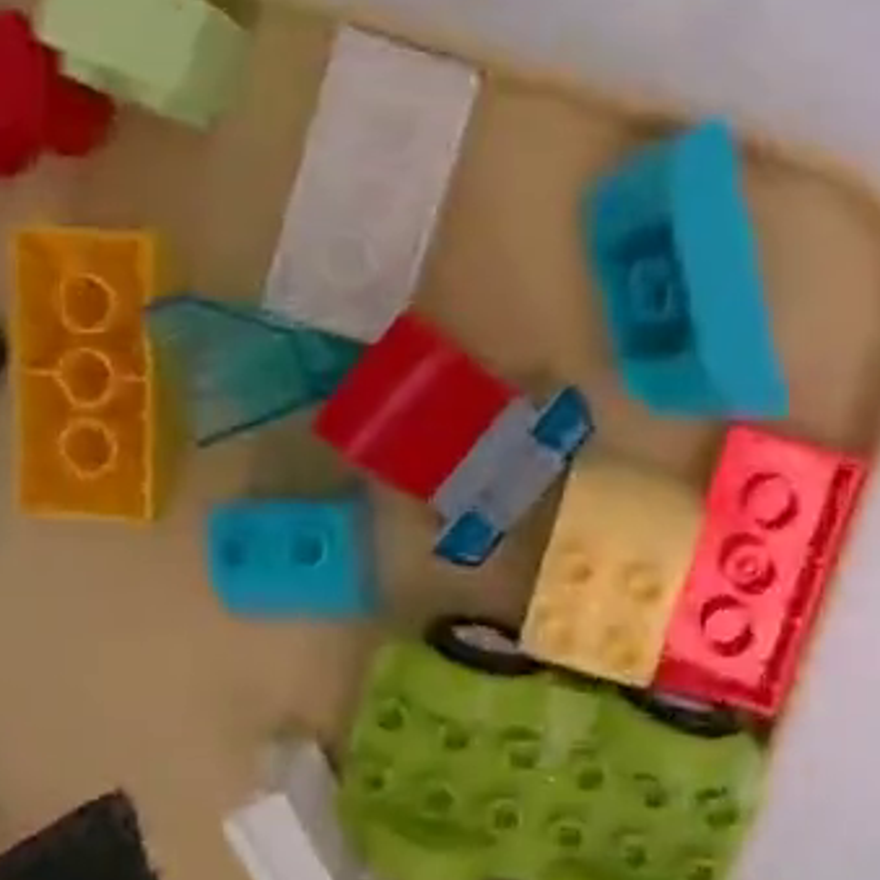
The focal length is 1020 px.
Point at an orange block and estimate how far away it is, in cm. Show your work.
Position in the image: (84, 377)
Edges: (83, 517), (86, 226)
Span in the image = sqrt((86 - 83)^2 + (517 - 226)^2) = 291 px
True span ≈ 6.6 cm
Distance = focal length * true span / span in the image = 1020 * 6.6 / 291 = 23.1 cm
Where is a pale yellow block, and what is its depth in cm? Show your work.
Position in the image: (613, 574)
Edges: (581, 669), (643, 473)
Span in the image = sqrt((643 - 581)^2 + (669 - 473)^2) = 206 px
True span ≈ 4.9 cm
Distance = focal length * true span / span in the image = 1020 * 4.9 / 206 = 24.3 cm
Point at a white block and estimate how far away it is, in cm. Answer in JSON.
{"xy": [369, 185], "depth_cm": 22.9}
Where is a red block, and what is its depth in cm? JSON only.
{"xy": [761, 569], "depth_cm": 24.3}
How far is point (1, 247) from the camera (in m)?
0.247
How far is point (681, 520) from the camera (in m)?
0.239
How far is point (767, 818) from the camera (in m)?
0.270
